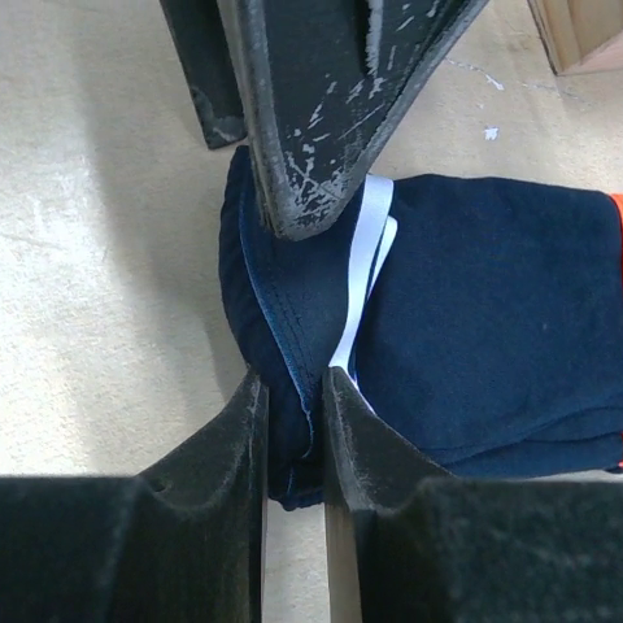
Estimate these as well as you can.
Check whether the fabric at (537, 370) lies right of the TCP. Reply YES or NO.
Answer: YES
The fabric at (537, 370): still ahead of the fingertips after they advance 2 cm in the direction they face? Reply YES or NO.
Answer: NO
